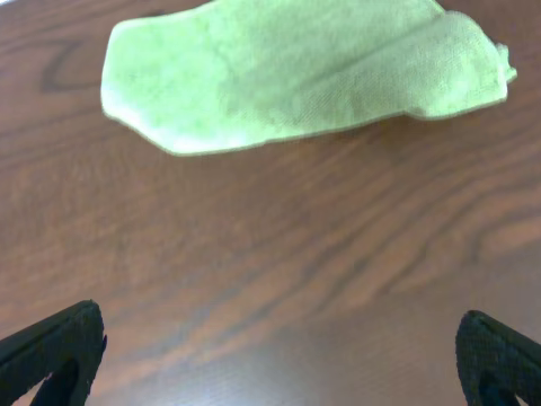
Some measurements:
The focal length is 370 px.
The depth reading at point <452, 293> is 25.8 centimeters.
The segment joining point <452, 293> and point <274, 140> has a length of 17.3 centimeters.
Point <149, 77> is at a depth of 30.4 centimeters.
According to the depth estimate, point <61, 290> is 28.5 centimeters from the camera.
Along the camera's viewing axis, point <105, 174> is 29.7 centimeters out.
